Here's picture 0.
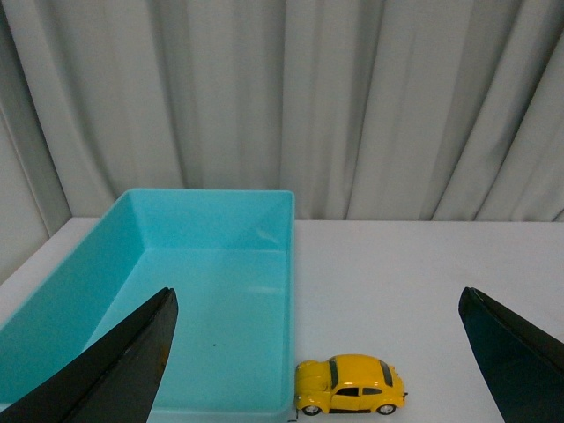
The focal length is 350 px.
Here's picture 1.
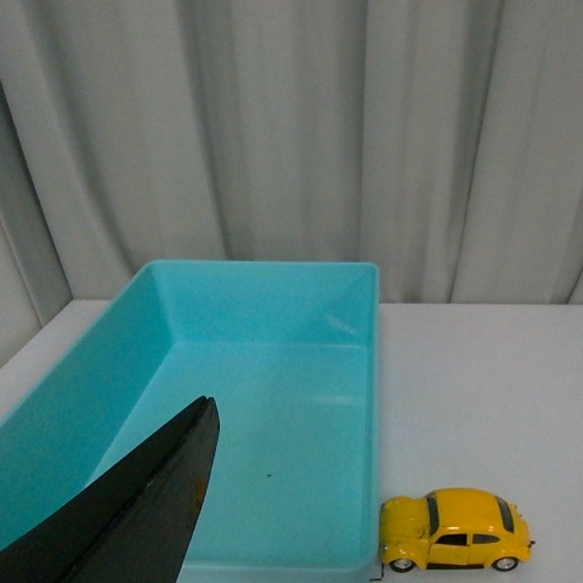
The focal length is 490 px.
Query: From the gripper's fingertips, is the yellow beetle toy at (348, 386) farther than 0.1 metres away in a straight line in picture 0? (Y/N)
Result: Y
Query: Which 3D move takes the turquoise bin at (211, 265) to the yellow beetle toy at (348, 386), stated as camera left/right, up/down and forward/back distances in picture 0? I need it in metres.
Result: right by 0.16 metres / down by 0.08 metres / back by 0.21 metres
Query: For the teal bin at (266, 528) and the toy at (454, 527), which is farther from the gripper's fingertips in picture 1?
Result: the teal bin
